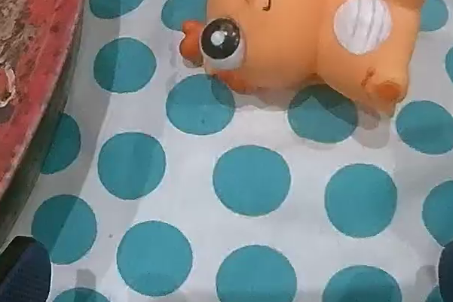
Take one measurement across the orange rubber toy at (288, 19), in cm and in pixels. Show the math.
Physical span ≈ 6.6 cm
Endpoints: (208, 2), (414, 46)
Span in pixels = sqrt((414 - 208)^2 + (46 - 2)^2) = 211 px
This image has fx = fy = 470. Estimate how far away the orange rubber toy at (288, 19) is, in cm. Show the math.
Distance = focal length * physical span / span in pixels = 470 * 6.6 / 211 = 14.7 cm
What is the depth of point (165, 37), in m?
0.183
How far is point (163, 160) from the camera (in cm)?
15.8
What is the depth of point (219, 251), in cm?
14.4
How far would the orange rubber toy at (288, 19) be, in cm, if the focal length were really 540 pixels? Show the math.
Distance = focal length * physical span / span in pixels = 540 * 6.6 / 211 = 16.9 cm
